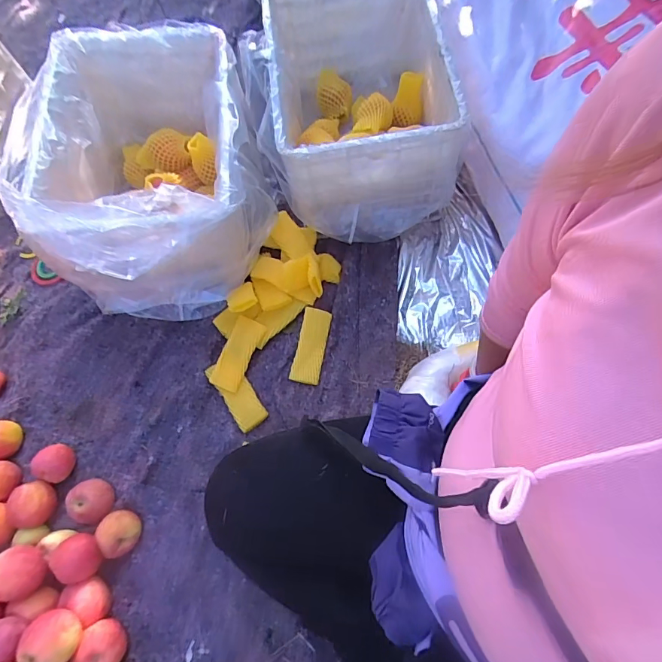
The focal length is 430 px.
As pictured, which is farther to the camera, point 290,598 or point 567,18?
point 567,18

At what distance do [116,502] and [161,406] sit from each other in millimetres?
190

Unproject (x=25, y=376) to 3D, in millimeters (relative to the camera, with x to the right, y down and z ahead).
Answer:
(-659, 99, 938)

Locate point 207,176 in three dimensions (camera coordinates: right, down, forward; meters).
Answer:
(-0.279, -0.349, 0.973)

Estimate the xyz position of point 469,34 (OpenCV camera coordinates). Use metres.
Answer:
(0.344, -0.737, 1.062)

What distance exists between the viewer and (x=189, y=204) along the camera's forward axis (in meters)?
0.69

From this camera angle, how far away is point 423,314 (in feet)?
3.07

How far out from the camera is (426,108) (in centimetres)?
105.9

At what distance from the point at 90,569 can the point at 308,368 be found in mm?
510

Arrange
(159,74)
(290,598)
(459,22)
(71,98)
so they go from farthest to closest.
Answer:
(459,22)
(159,74)
(71,98)
(290,598)

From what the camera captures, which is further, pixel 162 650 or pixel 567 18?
pixel 567 18

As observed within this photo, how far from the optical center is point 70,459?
839 millimetres

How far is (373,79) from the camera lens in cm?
124.6

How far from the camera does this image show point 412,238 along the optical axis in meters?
1.01

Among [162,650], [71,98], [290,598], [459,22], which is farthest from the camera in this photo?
[459,22]

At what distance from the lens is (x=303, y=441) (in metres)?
0.61

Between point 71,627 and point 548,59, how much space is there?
1.44 meters

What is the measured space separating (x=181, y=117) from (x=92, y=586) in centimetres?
98.0

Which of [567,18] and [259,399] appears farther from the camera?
[567,18]

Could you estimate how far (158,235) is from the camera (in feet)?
2.36

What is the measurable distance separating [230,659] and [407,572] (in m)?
0.48

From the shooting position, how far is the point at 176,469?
32.97 inches

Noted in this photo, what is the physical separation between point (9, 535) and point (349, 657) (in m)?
0.66
